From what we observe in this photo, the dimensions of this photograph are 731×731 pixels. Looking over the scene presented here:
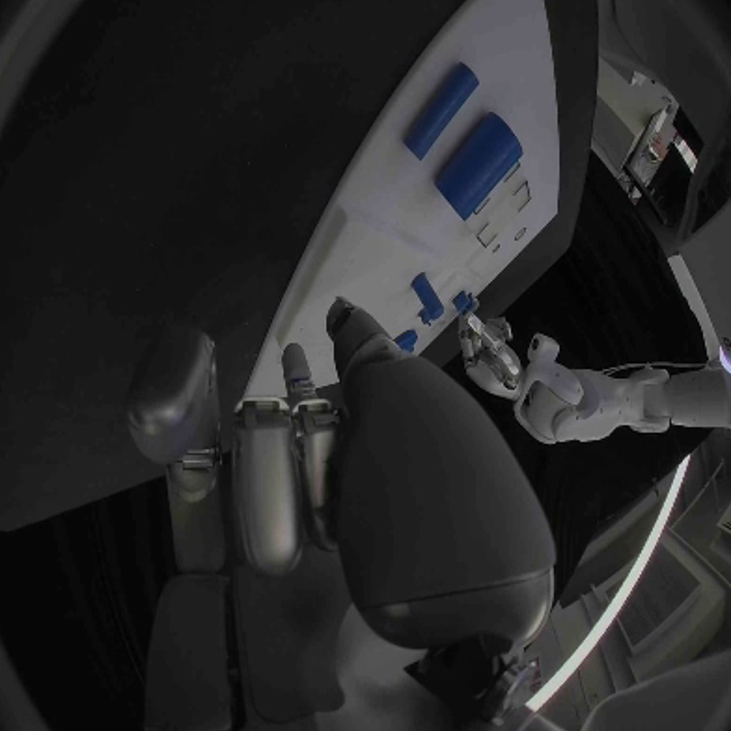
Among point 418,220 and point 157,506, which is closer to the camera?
point 418,220

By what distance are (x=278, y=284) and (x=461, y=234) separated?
7.37 inches

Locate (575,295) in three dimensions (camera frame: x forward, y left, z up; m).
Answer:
(1.144, -1.214, 0.347)

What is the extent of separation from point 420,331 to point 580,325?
1371mm

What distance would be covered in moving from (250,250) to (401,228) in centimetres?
11.3

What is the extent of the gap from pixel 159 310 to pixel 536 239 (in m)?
0.540

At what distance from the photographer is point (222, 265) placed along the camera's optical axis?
12.9 cm

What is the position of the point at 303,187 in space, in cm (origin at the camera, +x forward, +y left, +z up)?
(12.4, 3.4, 7.9)

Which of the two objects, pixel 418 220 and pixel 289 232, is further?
pixel 418 220

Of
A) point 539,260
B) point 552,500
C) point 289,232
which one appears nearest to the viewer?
point 289,232

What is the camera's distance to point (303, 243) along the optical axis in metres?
0.154

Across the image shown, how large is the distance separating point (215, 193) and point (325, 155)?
0.058 metres

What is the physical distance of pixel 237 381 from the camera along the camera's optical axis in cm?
22.4

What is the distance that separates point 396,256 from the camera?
0.191 meters

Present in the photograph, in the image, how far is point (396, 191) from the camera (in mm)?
154

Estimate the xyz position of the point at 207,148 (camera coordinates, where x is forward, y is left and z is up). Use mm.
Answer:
(81, 67, 76)

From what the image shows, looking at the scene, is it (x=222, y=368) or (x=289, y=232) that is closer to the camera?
(x=289, y=232)

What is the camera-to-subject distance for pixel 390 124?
0.112m

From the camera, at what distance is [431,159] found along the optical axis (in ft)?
0.475

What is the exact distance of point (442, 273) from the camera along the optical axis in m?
0.286

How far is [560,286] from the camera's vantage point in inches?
46.61

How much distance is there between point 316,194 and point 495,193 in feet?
0.516

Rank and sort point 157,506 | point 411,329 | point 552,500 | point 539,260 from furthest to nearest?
point 552,500 > point 157,506 > point 539,260 > point 411,329
